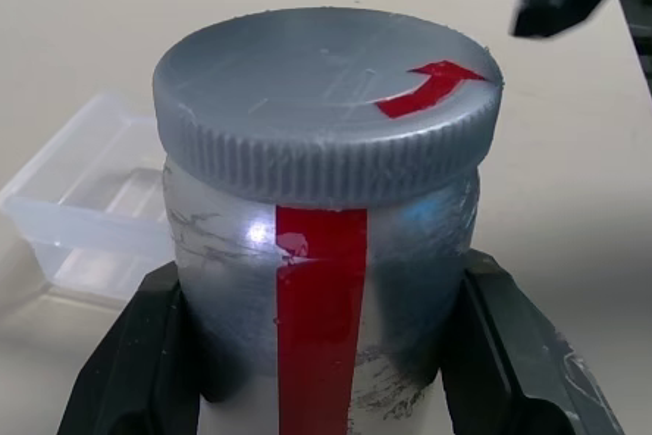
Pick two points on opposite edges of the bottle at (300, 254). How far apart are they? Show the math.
Actual span ≈ 4.5 cm
Edges: (176, 254), (464, 254)
Span in the image = 464 - 176 = 288 px
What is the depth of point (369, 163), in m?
0.07
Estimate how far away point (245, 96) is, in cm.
7.6
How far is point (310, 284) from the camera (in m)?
0.08
